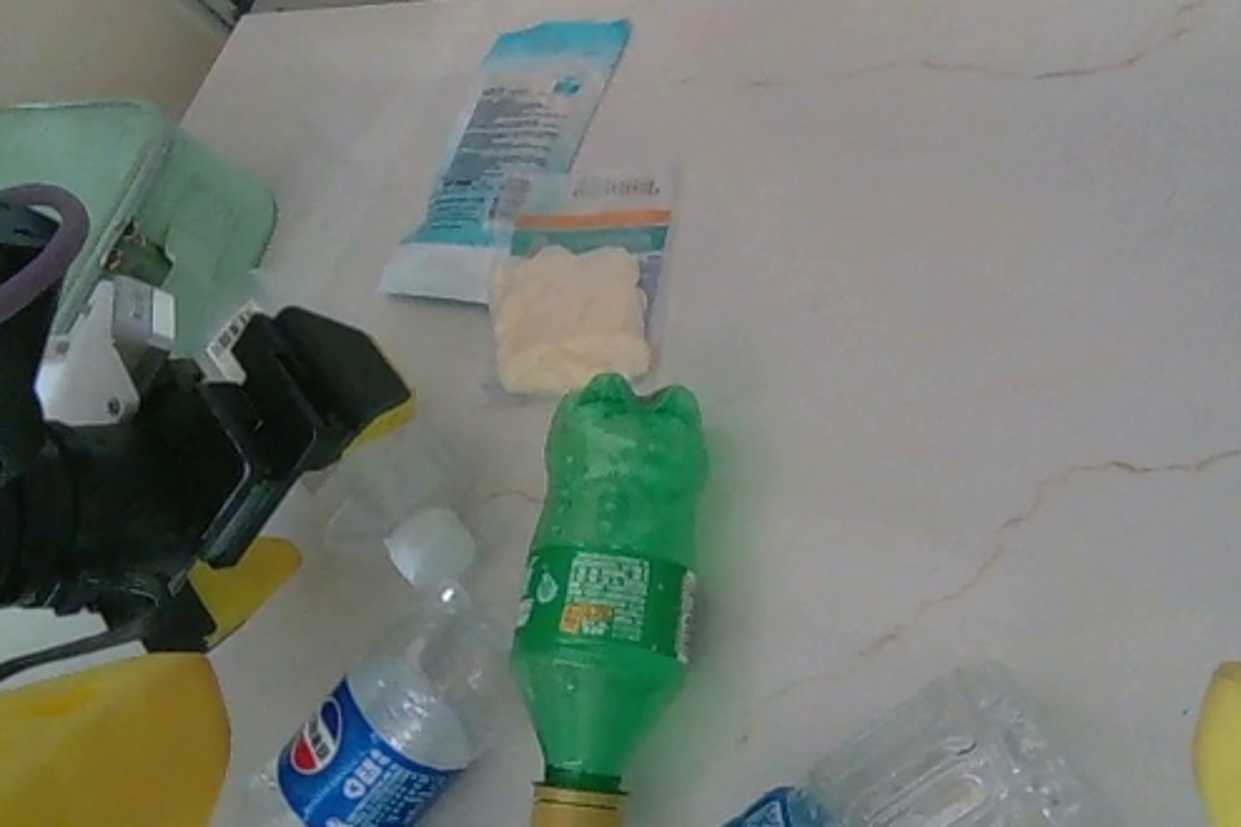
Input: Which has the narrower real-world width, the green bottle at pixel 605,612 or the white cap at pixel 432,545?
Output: The white cap
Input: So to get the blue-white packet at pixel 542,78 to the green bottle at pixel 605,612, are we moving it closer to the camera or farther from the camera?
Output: Closer
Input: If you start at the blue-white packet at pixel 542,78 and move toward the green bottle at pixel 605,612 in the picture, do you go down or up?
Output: Down
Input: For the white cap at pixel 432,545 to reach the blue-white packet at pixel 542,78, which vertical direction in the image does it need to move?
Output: Up
